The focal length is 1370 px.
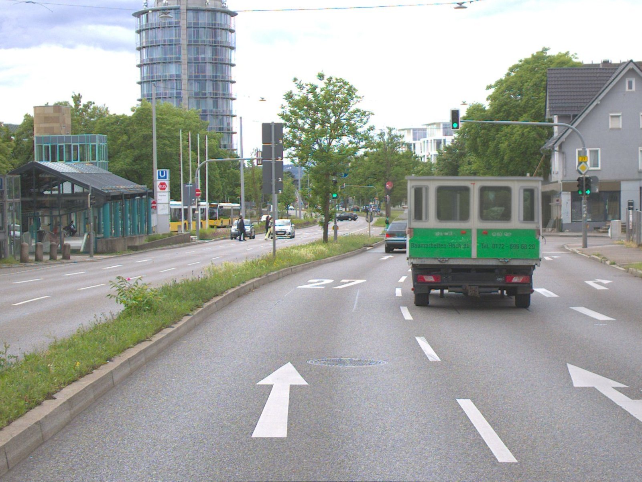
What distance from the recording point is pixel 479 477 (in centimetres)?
816

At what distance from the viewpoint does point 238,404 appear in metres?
11.3

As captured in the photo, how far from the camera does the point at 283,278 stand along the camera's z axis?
32.3 meters

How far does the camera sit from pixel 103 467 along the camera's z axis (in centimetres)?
847

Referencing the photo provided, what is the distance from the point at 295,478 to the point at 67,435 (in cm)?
212

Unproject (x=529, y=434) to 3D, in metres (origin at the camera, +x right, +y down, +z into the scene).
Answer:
(1.50, 1.38, 9.89)

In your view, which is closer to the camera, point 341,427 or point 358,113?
point 341,427

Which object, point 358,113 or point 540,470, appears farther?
point 358,113

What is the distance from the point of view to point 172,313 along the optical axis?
17.7m

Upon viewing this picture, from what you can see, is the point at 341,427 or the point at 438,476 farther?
the point at 341,427

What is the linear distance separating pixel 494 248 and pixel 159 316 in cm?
676

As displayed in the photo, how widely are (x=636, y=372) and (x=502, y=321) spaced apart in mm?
6725

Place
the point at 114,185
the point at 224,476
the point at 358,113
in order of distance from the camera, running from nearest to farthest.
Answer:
the point at 224,476
the point at 358,113
the point at 114,185

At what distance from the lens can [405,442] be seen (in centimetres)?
944

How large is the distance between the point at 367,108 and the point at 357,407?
49068mm

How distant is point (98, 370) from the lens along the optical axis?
12.0 metres

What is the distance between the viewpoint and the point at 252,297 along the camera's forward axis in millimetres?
25626

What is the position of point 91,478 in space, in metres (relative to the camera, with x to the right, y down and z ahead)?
(-1.37, 1.40, 8.19)

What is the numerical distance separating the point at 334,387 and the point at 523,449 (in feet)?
11.6

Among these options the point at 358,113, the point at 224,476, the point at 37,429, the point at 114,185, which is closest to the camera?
the point at 224,476

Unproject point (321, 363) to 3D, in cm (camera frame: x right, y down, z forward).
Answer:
(1, 128, 1454)

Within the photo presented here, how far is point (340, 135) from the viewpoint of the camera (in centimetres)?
5634

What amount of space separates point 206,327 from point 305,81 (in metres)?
38.9
